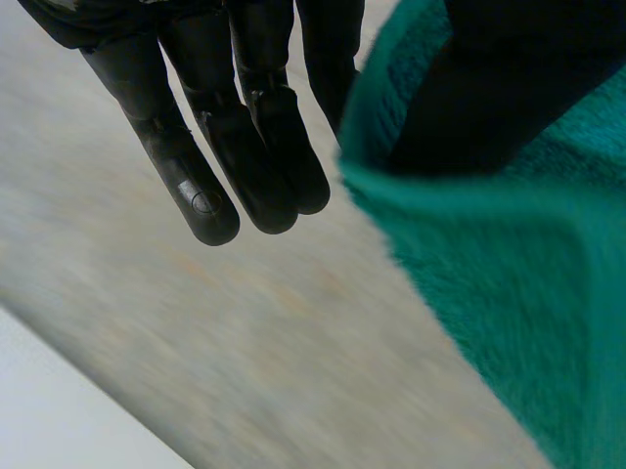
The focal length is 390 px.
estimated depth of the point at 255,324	0.552 m
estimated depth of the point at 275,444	0.527 m
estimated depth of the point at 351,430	0.518 m
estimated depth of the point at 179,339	0.565 m
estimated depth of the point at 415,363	0.520 m
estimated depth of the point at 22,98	0.668 m
